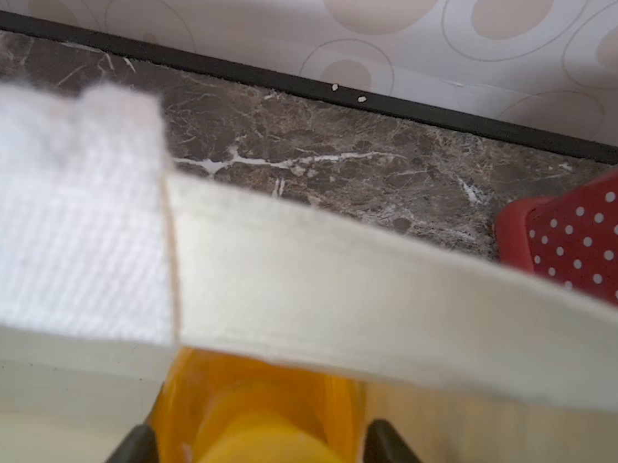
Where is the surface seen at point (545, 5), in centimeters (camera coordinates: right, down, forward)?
(18.8, -17.2, 33.0)

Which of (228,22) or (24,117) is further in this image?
(228,22)

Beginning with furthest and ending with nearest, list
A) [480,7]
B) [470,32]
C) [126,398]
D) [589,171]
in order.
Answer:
[589,171] > [470,32] > [480,7] > [126,398]

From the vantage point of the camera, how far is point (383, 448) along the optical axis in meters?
0.09

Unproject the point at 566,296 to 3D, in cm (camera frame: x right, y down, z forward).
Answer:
(3.6, 0.9, 5.9)

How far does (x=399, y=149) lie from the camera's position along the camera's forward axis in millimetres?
391

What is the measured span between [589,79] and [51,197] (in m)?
0.47

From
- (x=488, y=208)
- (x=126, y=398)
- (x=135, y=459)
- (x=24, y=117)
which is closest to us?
(x=24, y=117)

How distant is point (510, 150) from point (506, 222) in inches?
3.65

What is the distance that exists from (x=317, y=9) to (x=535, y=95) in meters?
0.24

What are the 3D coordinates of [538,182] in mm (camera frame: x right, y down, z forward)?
(225, -46, 407)

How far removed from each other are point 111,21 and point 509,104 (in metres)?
0.44

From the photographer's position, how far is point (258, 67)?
1.376 ft

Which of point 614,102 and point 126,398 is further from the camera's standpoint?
point 614,102

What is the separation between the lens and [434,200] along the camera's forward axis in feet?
1.25

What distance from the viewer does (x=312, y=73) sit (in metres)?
0.42

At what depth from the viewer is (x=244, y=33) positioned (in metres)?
0.38

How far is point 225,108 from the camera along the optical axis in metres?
0.37

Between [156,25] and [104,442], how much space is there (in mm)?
378

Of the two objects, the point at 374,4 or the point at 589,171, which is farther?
the point at 589,171

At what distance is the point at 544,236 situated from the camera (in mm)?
321

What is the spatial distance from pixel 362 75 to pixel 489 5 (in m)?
0.12

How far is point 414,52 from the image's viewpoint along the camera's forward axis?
38.6 cm
